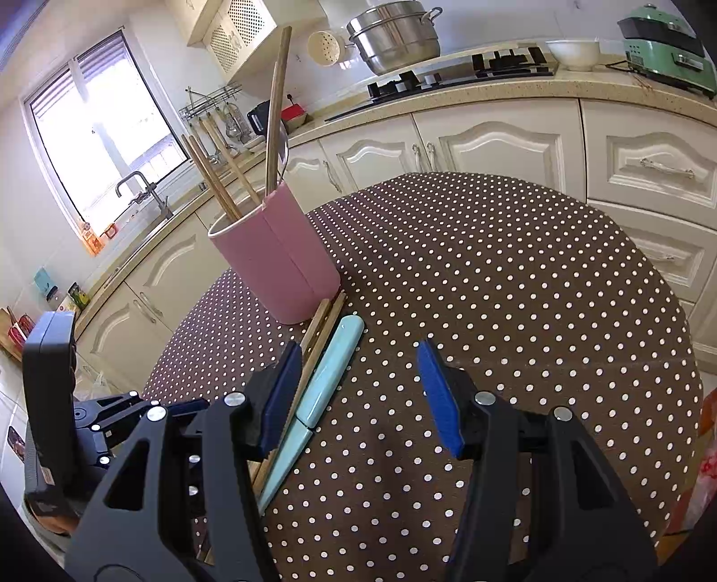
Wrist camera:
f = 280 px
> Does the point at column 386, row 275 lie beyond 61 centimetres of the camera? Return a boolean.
false
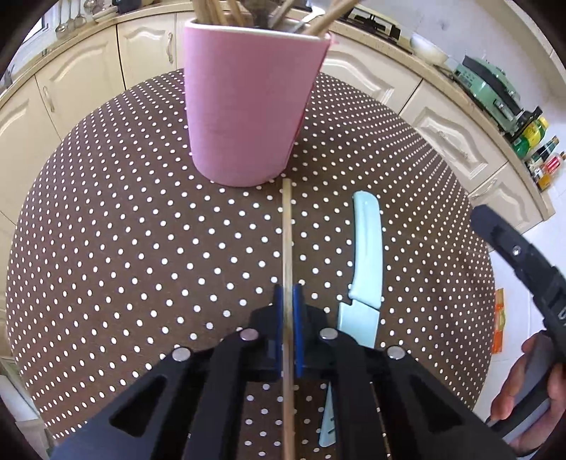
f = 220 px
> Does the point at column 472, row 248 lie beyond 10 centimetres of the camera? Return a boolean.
true
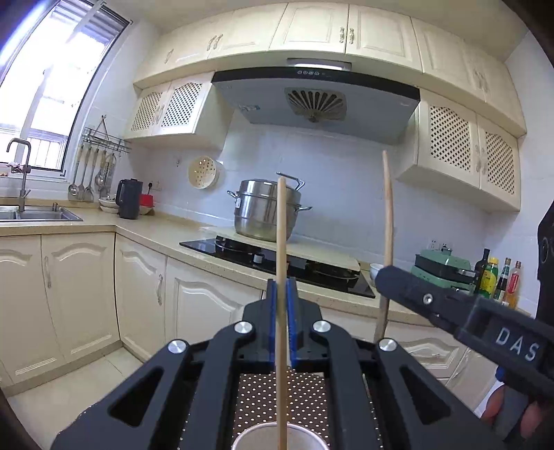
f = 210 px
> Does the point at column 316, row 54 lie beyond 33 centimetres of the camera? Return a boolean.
true
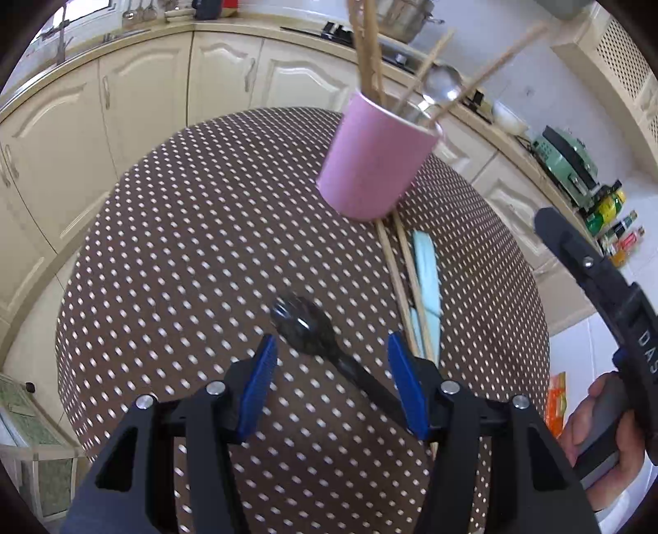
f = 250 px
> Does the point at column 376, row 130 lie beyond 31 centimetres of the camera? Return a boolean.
false
